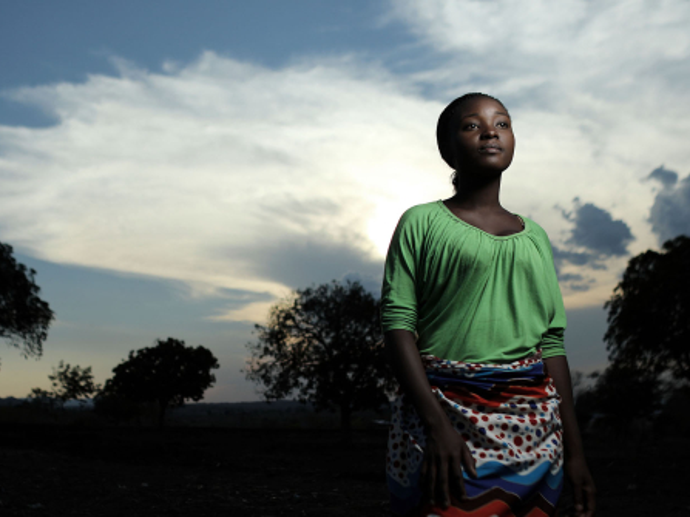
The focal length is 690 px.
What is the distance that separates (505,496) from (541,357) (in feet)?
1.42

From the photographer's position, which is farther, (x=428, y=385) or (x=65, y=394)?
(x=65, y=394)

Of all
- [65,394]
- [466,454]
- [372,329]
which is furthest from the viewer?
[65,394]

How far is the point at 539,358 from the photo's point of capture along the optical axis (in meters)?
2.09

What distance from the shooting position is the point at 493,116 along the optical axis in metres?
2.16

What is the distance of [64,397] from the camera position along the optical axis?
190 ft

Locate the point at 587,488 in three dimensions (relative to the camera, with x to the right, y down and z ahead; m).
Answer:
(0.76, 0.72, 2.24)

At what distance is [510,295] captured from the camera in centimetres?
208

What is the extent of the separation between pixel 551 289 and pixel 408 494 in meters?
0.80

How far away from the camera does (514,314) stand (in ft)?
6.73

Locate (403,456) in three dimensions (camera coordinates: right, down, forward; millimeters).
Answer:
(158, 536, 1894)

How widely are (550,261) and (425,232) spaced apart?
47 centimetres

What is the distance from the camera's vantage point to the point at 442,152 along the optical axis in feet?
7.60

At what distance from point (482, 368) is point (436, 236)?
15.7 inches

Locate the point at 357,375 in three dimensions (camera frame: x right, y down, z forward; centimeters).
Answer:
(55, 535, 3166)

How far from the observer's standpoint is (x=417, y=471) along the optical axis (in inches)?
72.1

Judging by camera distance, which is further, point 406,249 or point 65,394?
point 65,394

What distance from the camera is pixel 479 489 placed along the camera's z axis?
186 centimetres

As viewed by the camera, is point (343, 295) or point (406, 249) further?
point (343, 295)

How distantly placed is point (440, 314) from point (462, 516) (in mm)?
540

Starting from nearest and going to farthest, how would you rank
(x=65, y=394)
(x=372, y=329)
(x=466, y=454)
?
(x=466, y=454)
(x=372, y=329)
(x=65, y=394)

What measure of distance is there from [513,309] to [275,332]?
3079 cm

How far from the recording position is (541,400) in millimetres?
2020
